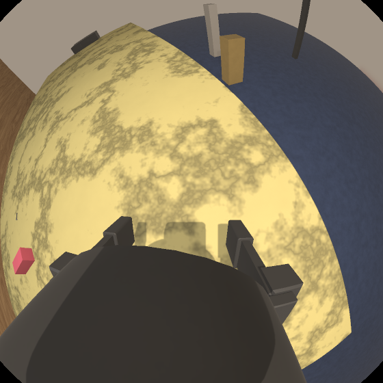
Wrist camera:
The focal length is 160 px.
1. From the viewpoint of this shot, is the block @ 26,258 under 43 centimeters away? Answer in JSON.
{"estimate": true}
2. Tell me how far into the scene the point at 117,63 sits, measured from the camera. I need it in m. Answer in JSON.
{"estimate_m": 0.342}
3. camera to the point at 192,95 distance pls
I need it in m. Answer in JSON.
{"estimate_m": 0.230}
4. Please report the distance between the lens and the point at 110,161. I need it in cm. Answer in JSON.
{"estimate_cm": 21.6}
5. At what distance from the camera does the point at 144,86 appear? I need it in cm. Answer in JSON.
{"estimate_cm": 26.2}
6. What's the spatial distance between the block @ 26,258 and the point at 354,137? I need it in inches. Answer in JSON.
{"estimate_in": 81.2}
